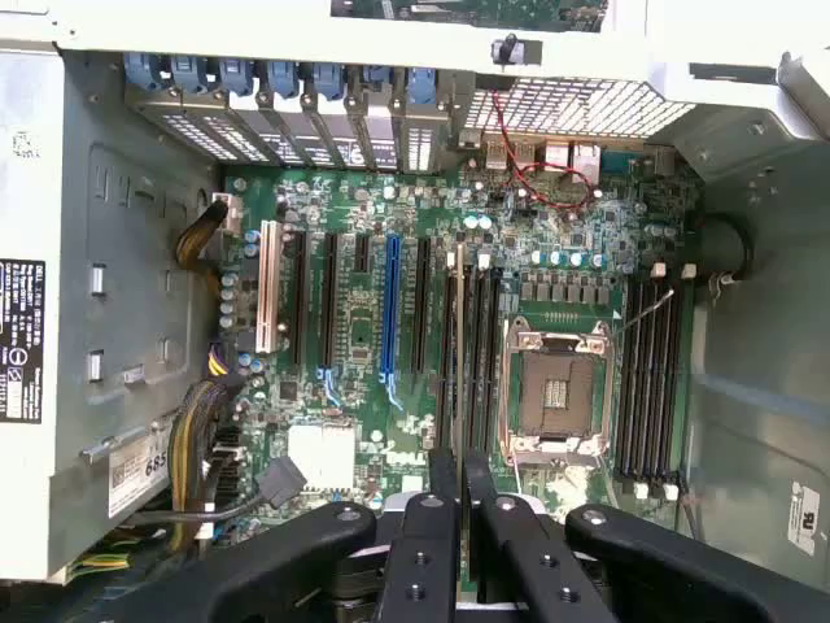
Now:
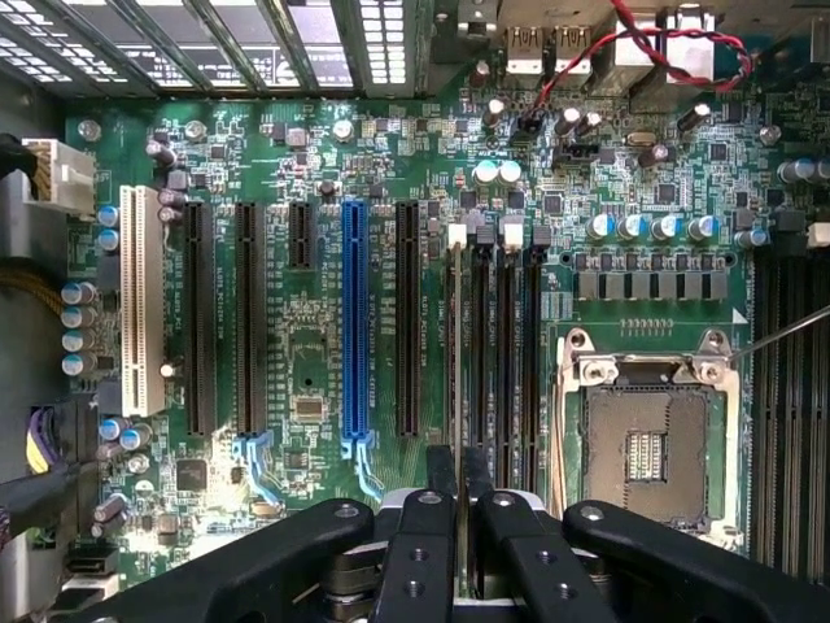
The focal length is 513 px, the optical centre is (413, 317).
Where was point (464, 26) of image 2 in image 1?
[462, 144]
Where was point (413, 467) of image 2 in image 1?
[419, 392]
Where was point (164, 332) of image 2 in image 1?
[277, 305]
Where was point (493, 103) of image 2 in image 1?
[477, 183]
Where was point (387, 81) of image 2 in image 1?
[417, 167]
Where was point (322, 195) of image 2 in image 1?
[374, 229]
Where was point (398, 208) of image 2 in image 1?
[419, 240]
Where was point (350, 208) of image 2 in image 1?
[392, 239]
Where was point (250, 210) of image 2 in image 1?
[334, 238]
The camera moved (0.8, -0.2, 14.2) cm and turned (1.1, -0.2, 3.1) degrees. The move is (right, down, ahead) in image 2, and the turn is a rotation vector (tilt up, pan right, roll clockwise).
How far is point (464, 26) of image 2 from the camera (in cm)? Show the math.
Match in image 1: (462, 144)
Lens distortion: small
Without the rotation = (462, 144) rotated by (-1.1, 0.2, -3.1) degrees = (454, 152)
Disparity in y = 152 - 26 = 126 px
Pixels from centre = 152 - 317 = -165 px
Depth = (focal length * move down - pixels from centre * move ahead) / disparity = (513 * (-0.2) - (-165) * 14.2) / 126 = (-102.6 - (-2343)) / 126 = 2240.4 / 126 = 17.8 cm
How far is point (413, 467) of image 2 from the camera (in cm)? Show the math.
Match in image 1: (419, 392)
Lens distortion: small
Without the rotation = (419, 392) rotated by (-1.1, 0.2, -3.1) degrees = (425, 402)
Disparity in y = 402 - 467 = -65 px
Pixels from centre = 402 - 317 = 85 px
Depth = (focal length * move down - pixels from centre * move ahead) / disparity = (513 * (-0.2) - 85 * 14.2) / (-65) = (-102.6 - 1207) / (-65) = -1309.6 / (-65) = 20.1 cm
